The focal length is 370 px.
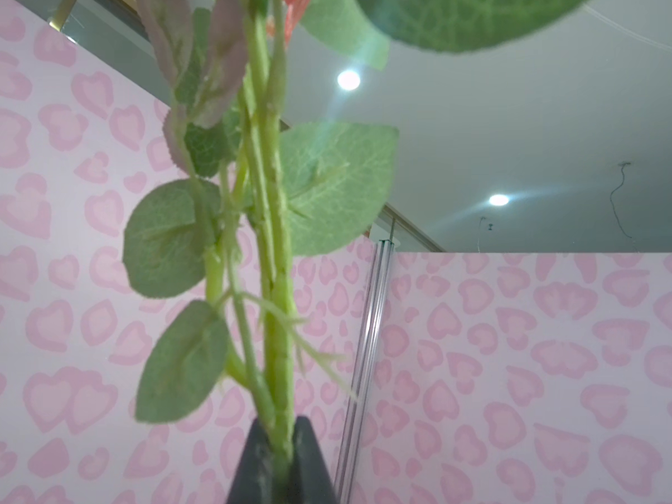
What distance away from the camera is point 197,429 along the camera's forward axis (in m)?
0.621

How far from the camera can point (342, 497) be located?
0.855m

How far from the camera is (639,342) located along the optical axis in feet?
2.269

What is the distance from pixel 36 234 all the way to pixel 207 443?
0.415 meters

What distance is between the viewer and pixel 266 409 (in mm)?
79

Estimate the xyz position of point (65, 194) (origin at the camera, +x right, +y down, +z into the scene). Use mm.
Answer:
(-377, -74, 466)

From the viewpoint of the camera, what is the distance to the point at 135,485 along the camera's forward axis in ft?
1.773

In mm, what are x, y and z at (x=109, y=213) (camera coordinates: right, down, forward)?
(-340, -53, 511)

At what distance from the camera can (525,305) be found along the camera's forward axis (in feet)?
2.617

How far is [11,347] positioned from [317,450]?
53.0cm

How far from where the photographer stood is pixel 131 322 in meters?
0.538

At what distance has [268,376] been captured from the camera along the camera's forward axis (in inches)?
3.14

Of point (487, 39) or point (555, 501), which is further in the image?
point (555, 501)

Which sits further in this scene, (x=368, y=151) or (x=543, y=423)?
(x=543, y=423)

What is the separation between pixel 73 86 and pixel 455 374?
2.750 ft

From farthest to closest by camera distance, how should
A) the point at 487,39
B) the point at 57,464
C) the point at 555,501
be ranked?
the point at 555,501, the point at 57,464, the point at 487,39

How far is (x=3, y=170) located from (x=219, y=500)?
0.589 metres

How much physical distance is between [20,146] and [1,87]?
7.3 cm

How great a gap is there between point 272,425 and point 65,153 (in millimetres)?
553

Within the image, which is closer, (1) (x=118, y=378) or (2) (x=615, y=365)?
(1) (x=118, y=378)

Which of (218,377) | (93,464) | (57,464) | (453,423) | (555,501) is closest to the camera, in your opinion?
(218,377)

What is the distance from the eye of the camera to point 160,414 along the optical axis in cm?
7.3

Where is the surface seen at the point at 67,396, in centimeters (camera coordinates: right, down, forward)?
(-36.5, 18.3, 47.0)
